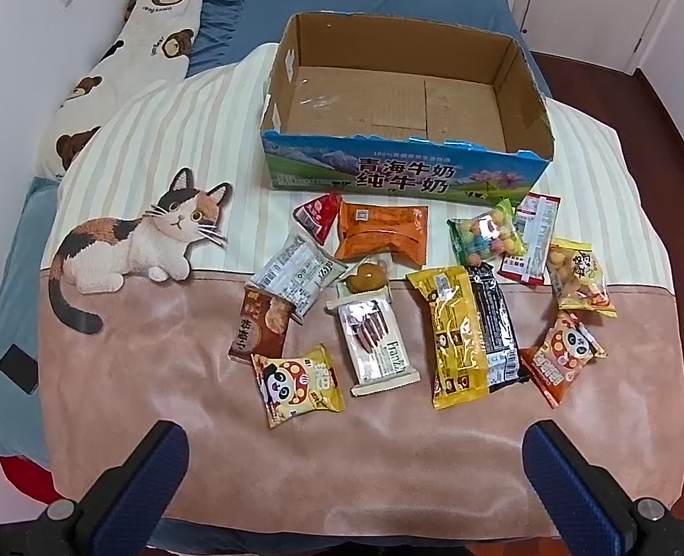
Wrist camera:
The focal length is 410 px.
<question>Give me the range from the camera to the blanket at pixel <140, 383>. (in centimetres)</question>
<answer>Around 41.7 centimetres</answer>
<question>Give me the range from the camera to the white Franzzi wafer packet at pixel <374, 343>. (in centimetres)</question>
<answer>Around 42.5 centimetres</answer>
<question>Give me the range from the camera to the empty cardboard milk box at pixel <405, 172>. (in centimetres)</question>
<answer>Around 45.1 centimetres</answer>
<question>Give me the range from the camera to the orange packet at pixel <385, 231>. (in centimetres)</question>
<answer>Around 47.5 centimetres</answer>
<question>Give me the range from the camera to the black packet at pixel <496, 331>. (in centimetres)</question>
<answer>Around 42.7 centimetres</answer>
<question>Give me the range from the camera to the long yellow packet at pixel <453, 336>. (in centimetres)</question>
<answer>Around 42.5 centimetres</answer>
